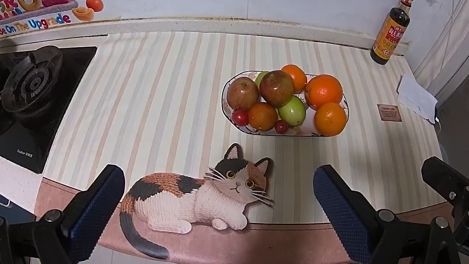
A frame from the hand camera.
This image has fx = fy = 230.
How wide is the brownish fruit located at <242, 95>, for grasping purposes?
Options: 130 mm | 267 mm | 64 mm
64 mm

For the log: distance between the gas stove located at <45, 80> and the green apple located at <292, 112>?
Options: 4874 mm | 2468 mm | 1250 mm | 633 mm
633 mm

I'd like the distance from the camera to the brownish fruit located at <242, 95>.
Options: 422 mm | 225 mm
422 mm

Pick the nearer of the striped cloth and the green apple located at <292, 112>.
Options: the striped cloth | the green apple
the green apple

